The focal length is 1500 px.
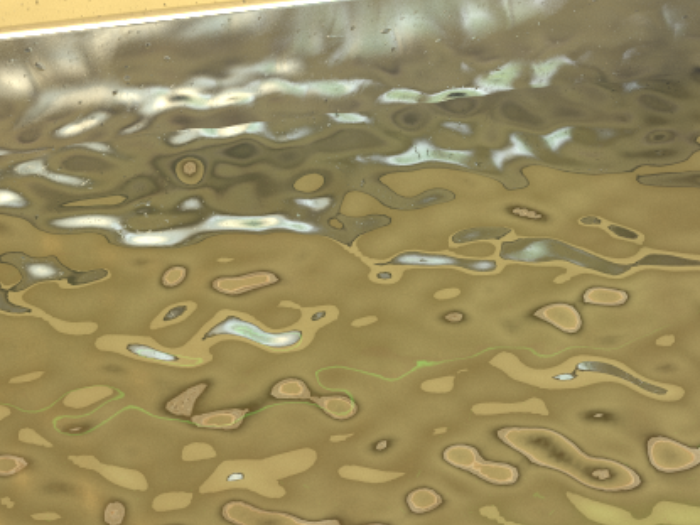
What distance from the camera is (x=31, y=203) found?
114 centimetres

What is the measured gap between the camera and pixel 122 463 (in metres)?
0.96

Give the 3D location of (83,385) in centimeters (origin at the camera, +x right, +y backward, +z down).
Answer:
(-18, -101, 8)

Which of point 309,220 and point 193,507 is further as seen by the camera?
point 309,220

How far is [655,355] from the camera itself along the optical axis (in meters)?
1.03

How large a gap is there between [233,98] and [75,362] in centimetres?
28

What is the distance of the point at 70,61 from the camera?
114 cm

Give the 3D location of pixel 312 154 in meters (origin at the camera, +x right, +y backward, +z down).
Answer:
(-0.03, -1.18, -0.09)

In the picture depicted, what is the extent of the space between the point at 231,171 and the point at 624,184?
301 mm

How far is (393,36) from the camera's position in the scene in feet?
3.87

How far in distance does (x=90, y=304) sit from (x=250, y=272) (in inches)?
4.7

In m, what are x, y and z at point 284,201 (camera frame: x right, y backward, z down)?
(-0.05, -1.14, -0.05)

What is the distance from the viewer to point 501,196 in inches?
45.1

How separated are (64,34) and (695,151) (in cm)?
50

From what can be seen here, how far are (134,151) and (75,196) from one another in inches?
2.7

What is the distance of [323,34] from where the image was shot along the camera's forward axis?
1.17 meters

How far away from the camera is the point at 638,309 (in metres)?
1.06

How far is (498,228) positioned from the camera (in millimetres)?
1126

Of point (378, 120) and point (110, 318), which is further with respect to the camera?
point (378, 120)

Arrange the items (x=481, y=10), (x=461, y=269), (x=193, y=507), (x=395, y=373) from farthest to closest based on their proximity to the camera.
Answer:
(x=481, y=10)
(x=461, y=269)
(x=395, y=373)
(x=193, y=507)

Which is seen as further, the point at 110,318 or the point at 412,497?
the point at 110,318

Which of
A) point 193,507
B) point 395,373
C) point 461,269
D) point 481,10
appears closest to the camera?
point 193,507

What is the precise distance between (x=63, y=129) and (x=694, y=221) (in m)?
0.49
